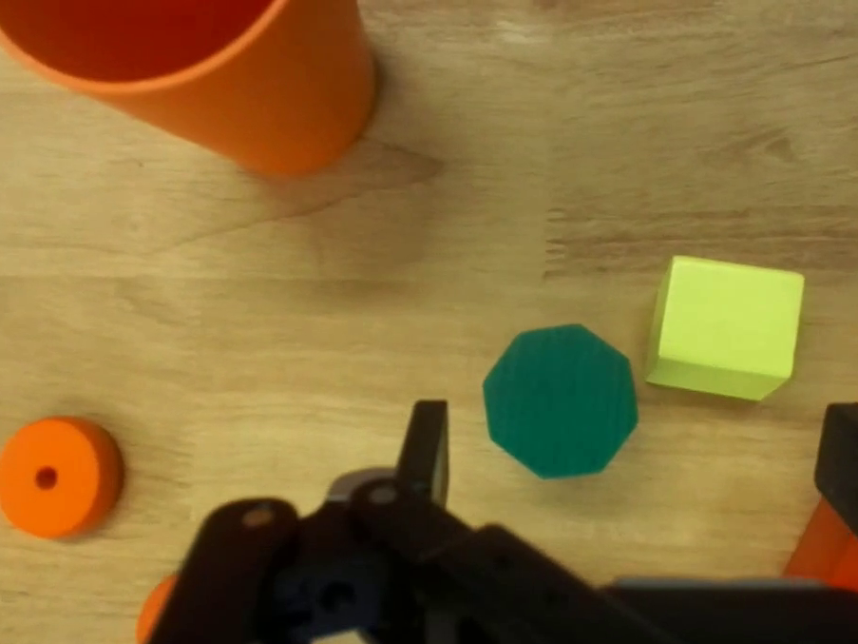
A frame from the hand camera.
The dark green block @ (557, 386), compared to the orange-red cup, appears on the right side in the image.
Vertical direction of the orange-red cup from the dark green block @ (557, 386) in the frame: up
